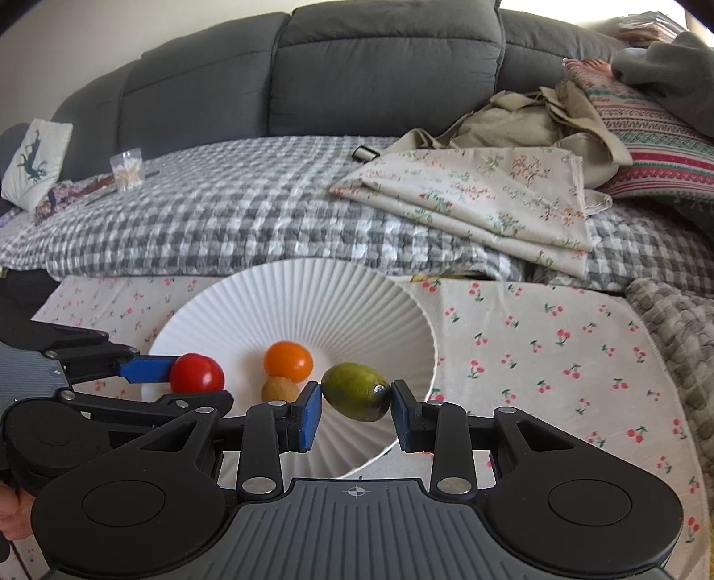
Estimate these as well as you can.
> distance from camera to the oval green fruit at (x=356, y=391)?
The depth is 5.2 inches.
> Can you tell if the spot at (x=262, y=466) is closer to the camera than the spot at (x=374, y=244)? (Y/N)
Y
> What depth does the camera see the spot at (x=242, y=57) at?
26.7 inches or so.
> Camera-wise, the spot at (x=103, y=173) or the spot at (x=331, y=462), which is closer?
The spot at (x=331, y=462) is nearer the lens.
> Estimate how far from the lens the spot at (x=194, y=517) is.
Looks like 1.7 inches.
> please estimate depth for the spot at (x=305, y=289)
It's about 11.4 inches away.
